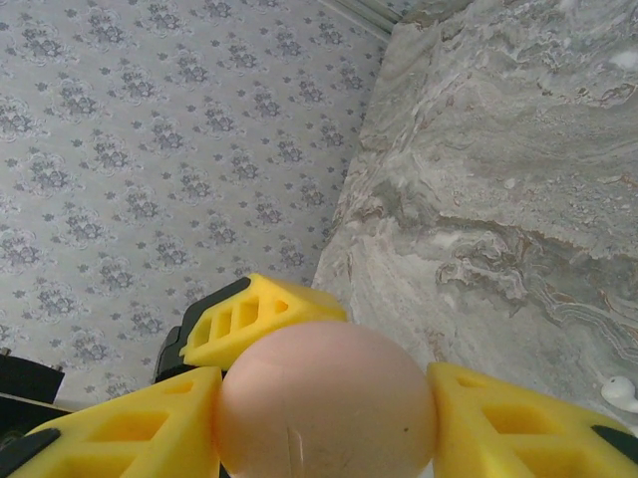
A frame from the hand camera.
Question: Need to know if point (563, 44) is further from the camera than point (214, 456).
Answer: Yes

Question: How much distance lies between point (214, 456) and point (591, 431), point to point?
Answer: Roughly 71 millimeters

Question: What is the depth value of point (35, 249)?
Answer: Roughly 555 millimeters

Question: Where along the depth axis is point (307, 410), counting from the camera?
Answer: Roughly 73 millimeters

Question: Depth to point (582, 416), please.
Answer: Roughly 66 millimeters

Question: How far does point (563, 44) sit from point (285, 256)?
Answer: Roughly 495 millimeters

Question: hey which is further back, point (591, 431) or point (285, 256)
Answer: Point (285, 256)

